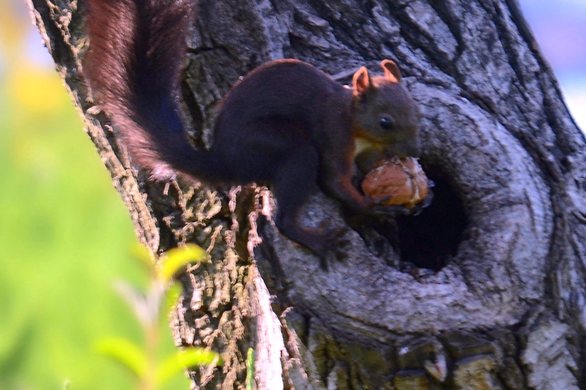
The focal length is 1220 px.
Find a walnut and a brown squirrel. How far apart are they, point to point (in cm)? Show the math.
Walnut: pixel (396, 182), depth ≈ 71.2 cm
Brown squirrel: pixel (253, 113), depth ≈ 69.2 cm
Difference in the image plane ≈ 9.1 cm
Depth difference = 71.2 - 69.2 = 2.0 cm
Distance = √(difference in the image plane² + depth difference²) = √(9.1² + 2.0²) = 9.3 cm
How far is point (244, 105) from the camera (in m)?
0.690
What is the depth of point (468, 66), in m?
0.769
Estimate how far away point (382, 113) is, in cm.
70.6
